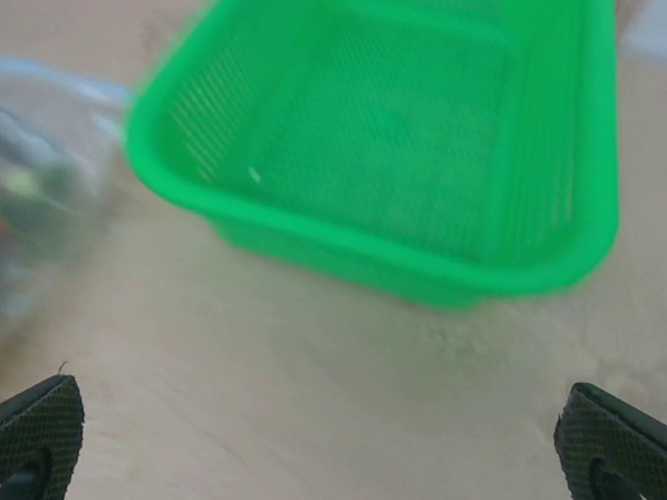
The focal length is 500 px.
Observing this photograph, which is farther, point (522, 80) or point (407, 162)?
point (522, 80)

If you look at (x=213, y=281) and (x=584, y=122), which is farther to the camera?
(x=213, y=281)

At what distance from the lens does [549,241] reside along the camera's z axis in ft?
0.902

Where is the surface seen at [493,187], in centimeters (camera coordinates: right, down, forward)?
(12.0, -4.7, 38.0)

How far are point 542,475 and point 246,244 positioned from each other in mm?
221

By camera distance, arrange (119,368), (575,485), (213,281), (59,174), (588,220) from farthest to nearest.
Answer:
(59,174) > (213,281) > (119,368) > (588,220) > (575,485)

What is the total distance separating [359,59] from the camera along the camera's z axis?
45.3 cm

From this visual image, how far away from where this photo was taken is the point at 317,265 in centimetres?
32.8

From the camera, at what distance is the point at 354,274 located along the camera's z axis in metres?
0.322

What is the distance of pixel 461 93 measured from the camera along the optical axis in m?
0.437

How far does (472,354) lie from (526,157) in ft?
0.494

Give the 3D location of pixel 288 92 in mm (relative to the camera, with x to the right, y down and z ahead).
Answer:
(-38, -132, 414)

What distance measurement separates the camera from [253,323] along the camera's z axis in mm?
313

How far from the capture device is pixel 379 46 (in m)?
0.466

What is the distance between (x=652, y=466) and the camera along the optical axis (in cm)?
7.3

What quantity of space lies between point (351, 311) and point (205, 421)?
0.110m

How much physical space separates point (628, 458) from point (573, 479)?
0.063 ft

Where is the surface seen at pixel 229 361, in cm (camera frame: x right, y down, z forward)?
(-6.2, 6.7, 29.9)

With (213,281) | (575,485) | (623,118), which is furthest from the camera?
(623,118)

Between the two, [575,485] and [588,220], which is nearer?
[575,485]

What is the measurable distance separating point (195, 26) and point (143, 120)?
0.091 meters

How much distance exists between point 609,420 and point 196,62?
298 millimetres

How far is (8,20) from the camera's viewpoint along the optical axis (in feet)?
1.535
